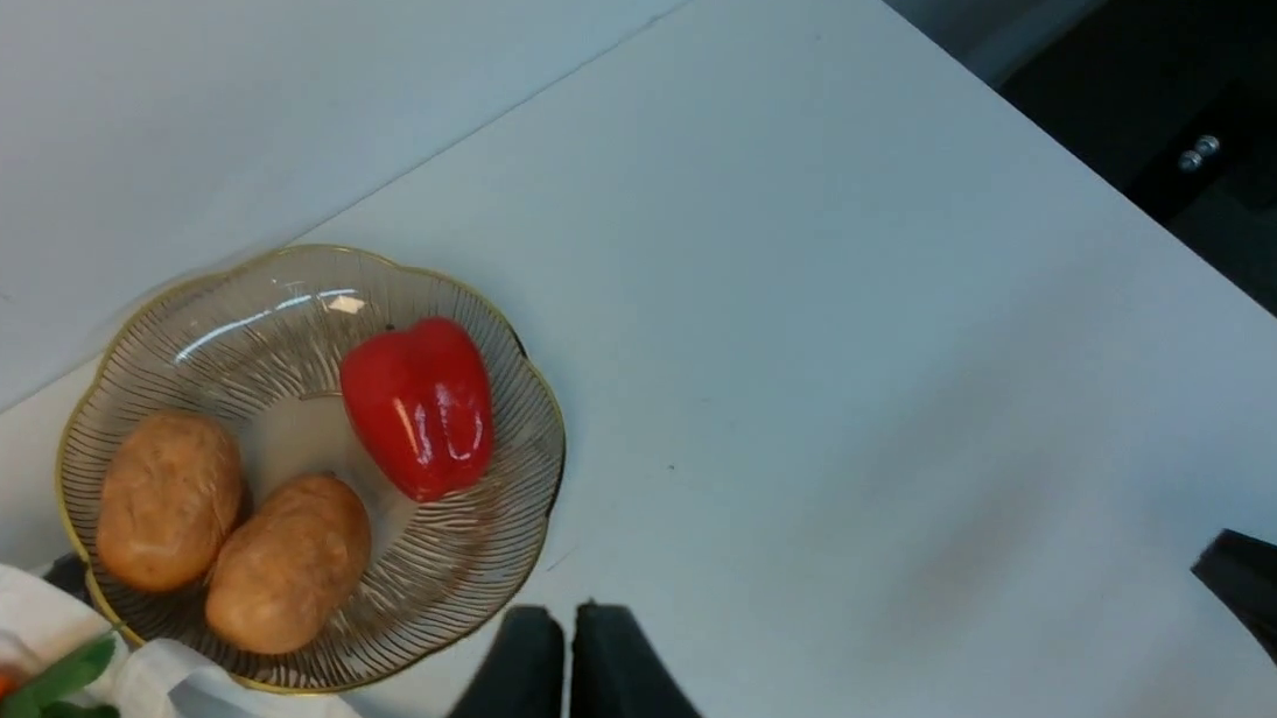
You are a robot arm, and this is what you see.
Measured across, the plate comes to 24 centimeters.
From the look of it, the plate is 56 centimeters from the camera.
